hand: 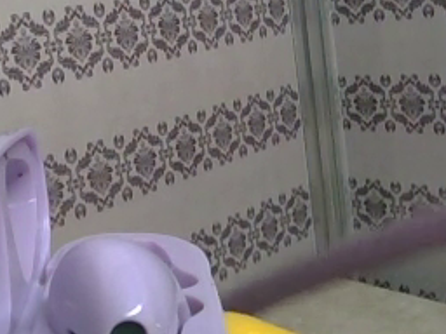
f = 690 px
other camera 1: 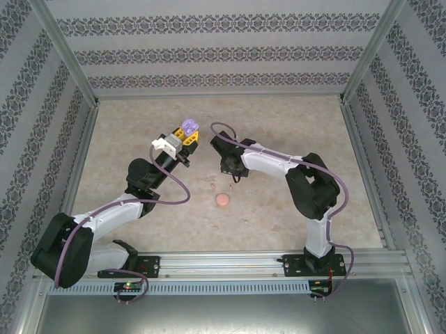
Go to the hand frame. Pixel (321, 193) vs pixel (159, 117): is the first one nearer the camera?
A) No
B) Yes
A
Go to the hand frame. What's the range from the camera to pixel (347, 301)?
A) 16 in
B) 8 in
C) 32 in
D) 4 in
C
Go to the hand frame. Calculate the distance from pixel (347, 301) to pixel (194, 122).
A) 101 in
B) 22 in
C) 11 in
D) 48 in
C
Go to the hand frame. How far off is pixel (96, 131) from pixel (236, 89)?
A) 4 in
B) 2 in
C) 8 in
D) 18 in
C
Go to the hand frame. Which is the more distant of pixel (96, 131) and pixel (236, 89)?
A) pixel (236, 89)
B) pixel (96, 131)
A
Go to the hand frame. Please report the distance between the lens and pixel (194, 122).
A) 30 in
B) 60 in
A
